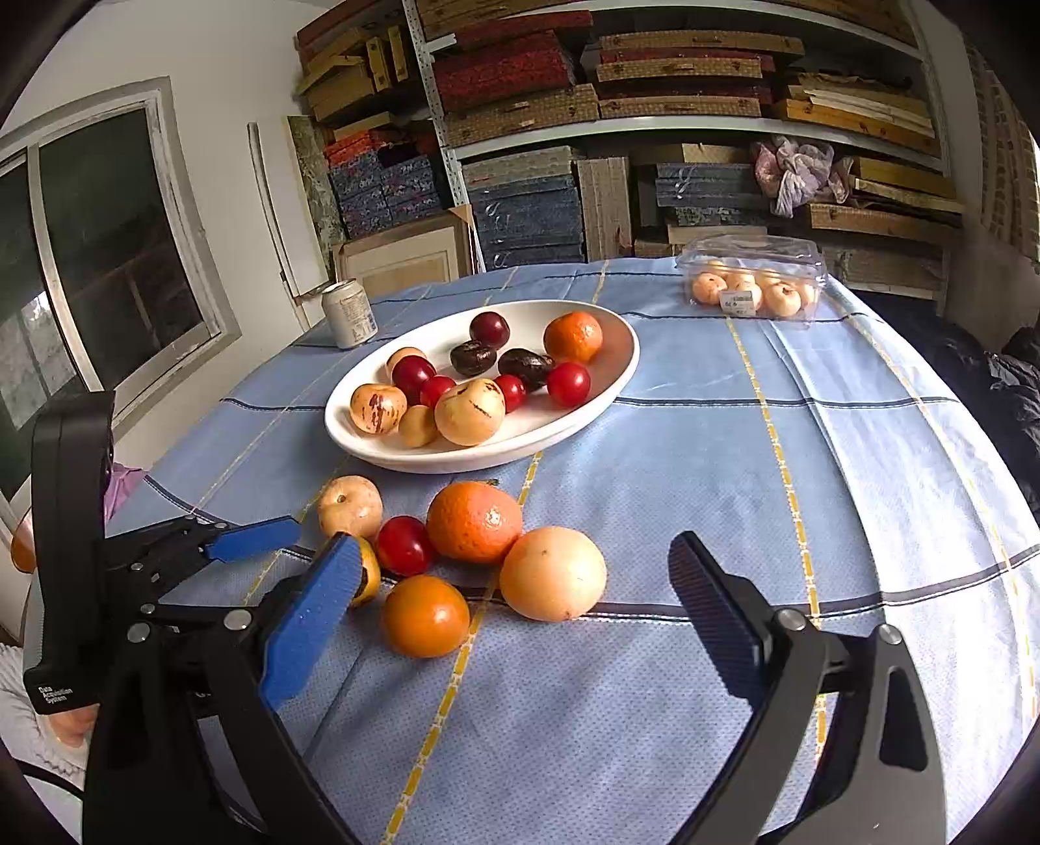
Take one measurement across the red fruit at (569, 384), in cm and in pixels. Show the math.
True size ≈ 3.0 cm
Edges: (546, 384), (590, 384)
Size in pixels = 590 − 546 = 44 px
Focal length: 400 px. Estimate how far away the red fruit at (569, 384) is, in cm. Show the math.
Distance = focal length × true size / size in pixels = 400 × 3.0 / 44 = 27.3 cm
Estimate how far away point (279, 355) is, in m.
0.56
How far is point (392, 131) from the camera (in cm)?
136.6
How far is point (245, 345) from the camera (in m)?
1.23
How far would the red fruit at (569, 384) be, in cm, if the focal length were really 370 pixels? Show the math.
Distance = focal length × true size / size in pixels = 370 × 3.0 / 44 = 25.2 cm
